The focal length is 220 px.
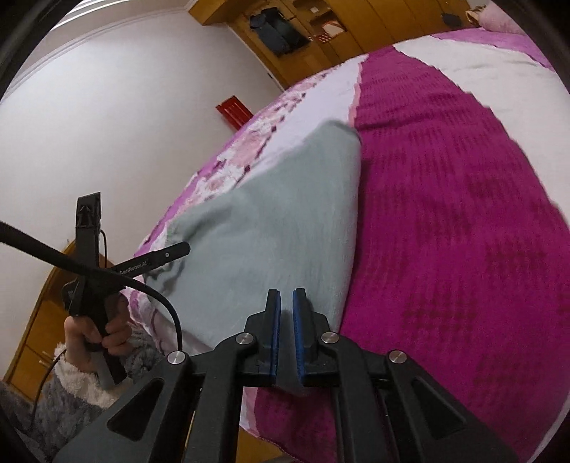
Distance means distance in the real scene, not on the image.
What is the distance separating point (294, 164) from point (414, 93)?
0.779 ft

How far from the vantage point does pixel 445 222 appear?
0.102 m

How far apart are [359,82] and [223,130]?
1.940 meters

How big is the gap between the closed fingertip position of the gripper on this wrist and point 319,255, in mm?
33

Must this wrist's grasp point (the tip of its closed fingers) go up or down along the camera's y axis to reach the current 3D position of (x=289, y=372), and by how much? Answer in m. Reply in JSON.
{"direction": "down", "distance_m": 0.029}

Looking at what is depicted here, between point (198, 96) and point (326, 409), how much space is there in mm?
2464

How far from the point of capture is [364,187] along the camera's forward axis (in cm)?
16.6

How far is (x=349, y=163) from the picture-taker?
149 millimetres

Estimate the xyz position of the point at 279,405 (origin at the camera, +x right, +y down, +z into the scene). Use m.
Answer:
(-0.003, 0.089, 0.093)

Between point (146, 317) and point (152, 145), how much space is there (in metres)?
1.718

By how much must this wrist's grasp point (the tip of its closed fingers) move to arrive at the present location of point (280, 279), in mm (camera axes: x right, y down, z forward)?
(-4, -10, 13)

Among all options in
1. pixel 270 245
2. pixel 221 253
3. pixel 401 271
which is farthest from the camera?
pixel 221 253

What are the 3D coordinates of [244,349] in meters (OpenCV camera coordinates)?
(-0.015, 0.040, 0.072)

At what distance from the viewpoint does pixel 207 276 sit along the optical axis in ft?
0.664

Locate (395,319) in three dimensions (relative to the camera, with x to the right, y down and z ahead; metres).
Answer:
(0.052, 0.038, 0.089)

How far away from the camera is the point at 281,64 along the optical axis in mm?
2574

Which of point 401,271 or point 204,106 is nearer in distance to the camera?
point 401,271

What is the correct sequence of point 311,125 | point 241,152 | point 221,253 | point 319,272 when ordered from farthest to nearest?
point 241,152
point 311,125
point 221,253
point 319,272

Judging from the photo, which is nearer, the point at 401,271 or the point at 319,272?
the point at 401,271

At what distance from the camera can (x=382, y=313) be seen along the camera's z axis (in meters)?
0.095

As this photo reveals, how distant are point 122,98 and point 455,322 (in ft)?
7.199

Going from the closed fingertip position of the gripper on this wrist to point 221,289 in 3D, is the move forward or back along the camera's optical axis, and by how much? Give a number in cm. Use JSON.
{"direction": "forward", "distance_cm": 4.8}

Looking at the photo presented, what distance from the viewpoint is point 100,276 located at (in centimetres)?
14.8

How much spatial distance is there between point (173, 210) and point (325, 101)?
0.512 metres

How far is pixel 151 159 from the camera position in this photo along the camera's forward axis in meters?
1.438

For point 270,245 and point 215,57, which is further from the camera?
point 215,57

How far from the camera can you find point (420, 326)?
3.10 inches
